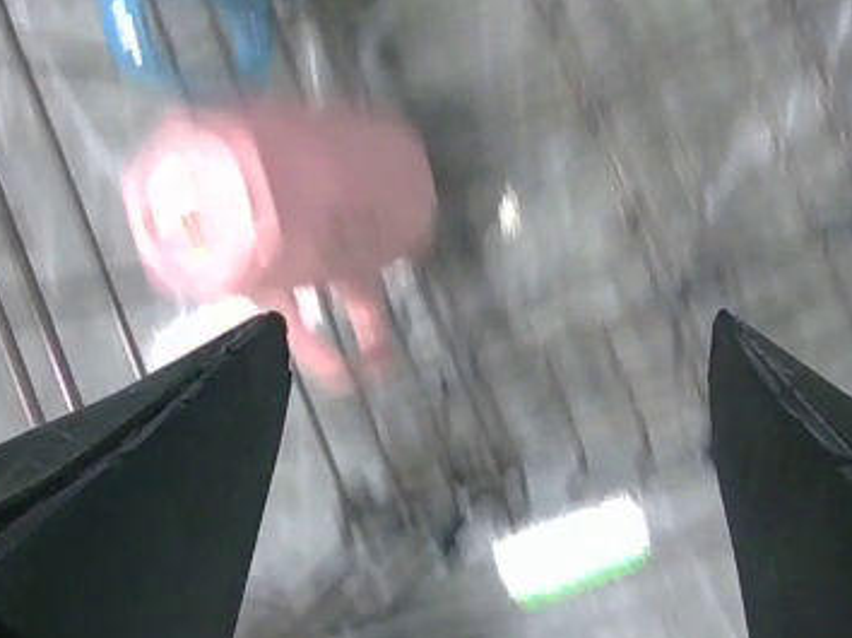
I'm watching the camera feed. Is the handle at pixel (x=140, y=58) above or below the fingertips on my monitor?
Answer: In the photo, the handle at pixel (x=140, y=58) is above the fingertips.
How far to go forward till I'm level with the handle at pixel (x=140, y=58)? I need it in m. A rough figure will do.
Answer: Around 0.18 m to go.
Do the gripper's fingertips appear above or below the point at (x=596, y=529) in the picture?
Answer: The gripper's fingertips appear above the point at (x=596, y=529) in the picture.
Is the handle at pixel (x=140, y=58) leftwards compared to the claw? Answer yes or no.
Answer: yes
